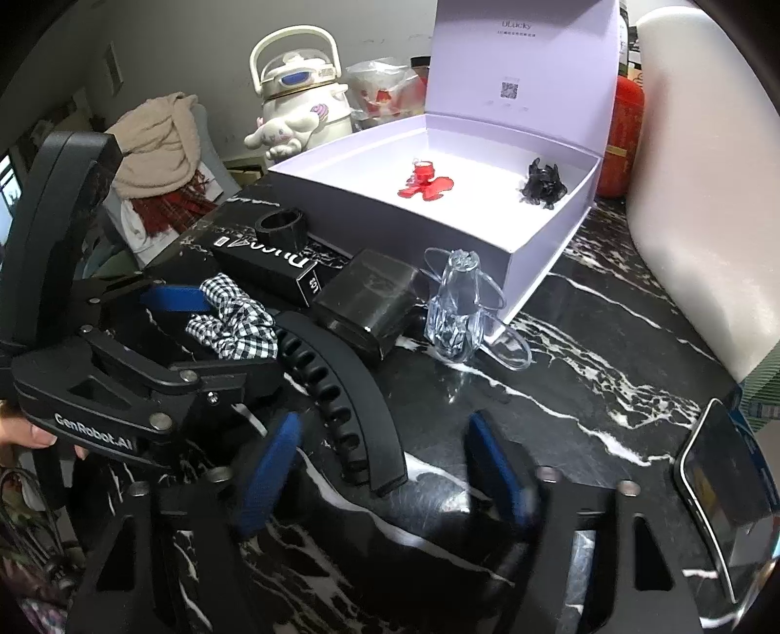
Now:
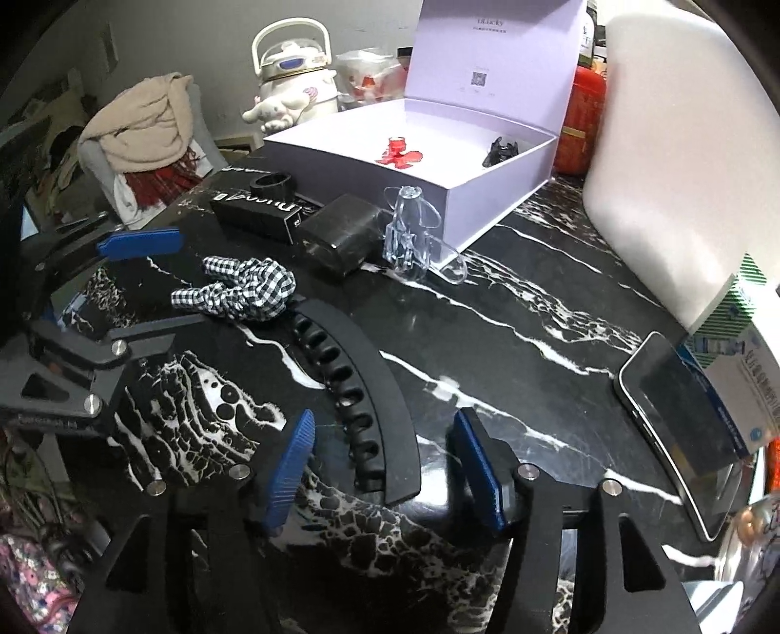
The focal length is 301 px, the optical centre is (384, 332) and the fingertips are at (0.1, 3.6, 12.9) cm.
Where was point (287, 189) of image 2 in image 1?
[298, 232]
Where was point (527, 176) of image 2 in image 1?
[577, 213]
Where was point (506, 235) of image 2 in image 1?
[560, 287]
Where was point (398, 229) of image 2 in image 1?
[446, 309]
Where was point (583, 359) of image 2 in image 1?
[646, 447]
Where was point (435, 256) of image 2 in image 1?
[487, 329]
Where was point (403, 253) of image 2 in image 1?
[452, 336]
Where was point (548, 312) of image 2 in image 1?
[613, 392]
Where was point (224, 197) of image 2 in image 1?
[226, 242]
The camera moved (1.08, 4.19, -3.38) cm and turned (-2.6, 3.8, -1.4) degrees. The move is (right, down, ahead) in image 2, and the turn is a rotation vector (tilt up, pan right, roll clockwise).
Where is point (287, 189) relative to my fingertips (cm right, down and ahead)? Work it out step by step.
Match in image 1: (298, 232)
Lens distortion: too large to triangulate
Depth by eye ≈ 24.5 cm
Right of the camera ≈ -9.0 cm
Down from the camera ≈ -13.2 cm
From the fingertips = (right, down, depth) − fingertips = (-9.0, -13.2, 24.5) − (0.1, 3.6, 12.9) = (-9.1, -16.8, 11.6) cm
Between the fingers? no
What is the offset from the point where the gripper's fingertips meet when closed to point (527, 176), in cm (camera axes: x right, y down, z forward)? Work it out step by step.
Match in image 1: (577, 213)
Lens distortion: too large to triangulate
Depth by eye ≈ 22.6 cm
Right of the camera ≈ 13.1 cm
Down from the camera ≈ -14.3 cm
From the fingertips = (right, down, depth) − fingertips = (13.1, -14.3, 22.6) − (0.1, 3.6, 12.9) = (13.0, -17.9, 9.7) cm
Between the fingers? no
